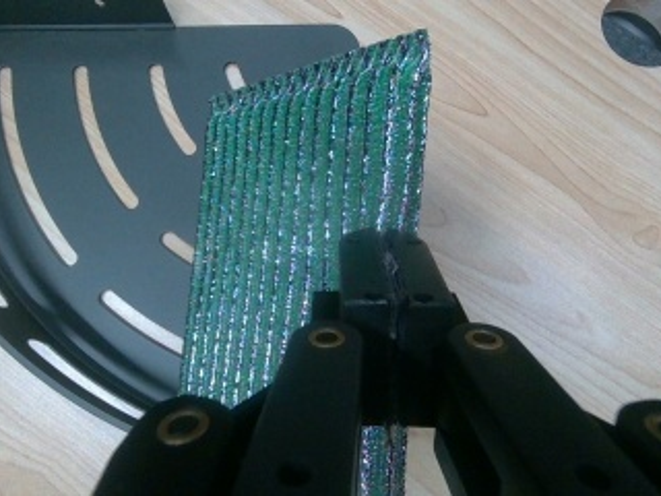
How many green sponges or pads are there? There is one.
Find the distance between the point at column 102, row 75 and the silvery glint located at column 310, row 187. About 172mm
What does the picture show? A black gripper holds a green, silvery-striped scouring pad beside a black slotted tray on a pale wood-grain surface.
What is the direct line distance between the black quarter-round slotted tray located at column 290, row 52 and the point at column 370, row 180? About 156mm
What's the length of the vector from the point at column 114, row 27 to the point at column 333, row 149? About 188mm
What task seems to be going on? The gripper seems to be picking up a striped pad or placing it on a rack.
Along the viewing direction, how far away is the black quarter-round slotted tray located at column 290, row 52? About 244mm
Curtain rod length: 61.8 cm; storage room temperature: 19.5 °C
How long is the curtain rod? The curtain rod is 61.8 cm long.
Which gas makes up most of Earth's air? Nitrogen makes up most of Earth's air.
